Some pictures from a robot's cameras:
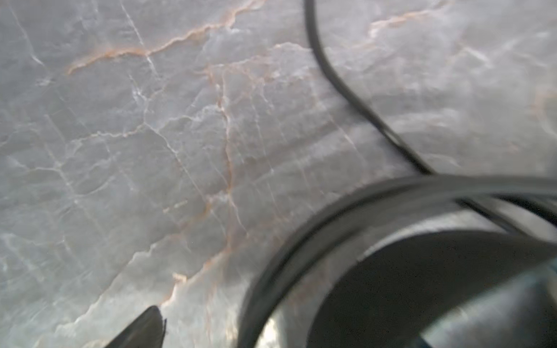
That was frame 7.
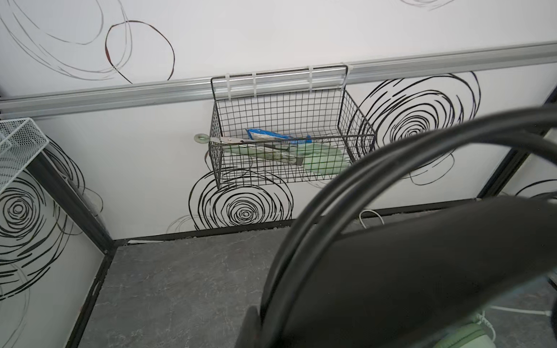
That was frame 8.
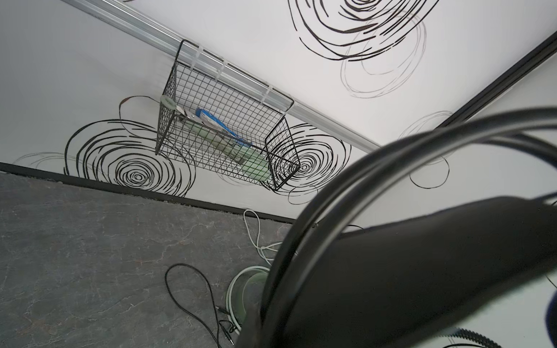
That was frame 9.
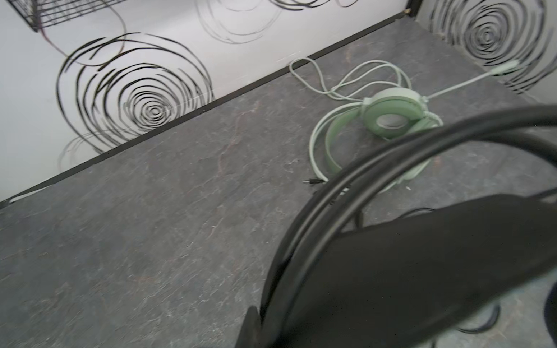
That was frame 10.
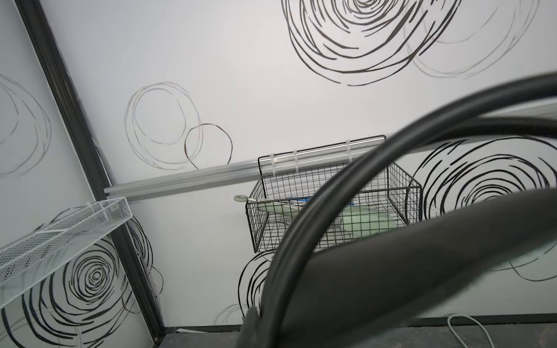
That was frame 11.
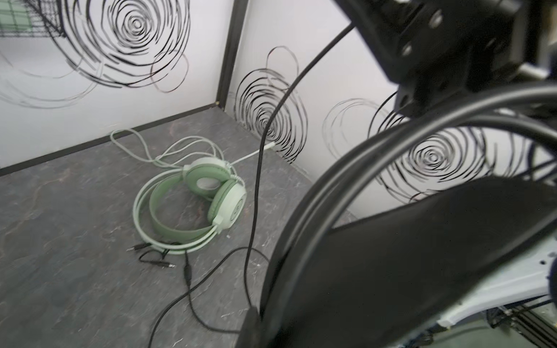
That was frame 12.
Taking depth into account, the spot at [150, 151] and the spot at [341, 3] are 23.7 inches apart.
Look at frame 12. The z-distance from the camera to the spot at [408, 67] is 6.0 inches.
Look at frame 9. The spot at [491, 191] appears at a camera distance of 26.8 inches.
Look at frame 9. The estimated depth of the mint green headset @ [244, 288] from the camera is 26.2 inches.
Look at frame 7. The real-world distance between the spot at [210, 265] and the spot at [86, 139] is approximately 2.9 inches.
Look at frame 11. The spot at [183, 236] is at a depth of 25.8 inches.
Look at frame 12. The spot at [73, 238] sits 16.4 inches from the camera.
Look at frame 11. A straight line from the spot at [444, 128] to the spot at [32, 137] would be 27.5 inches long.
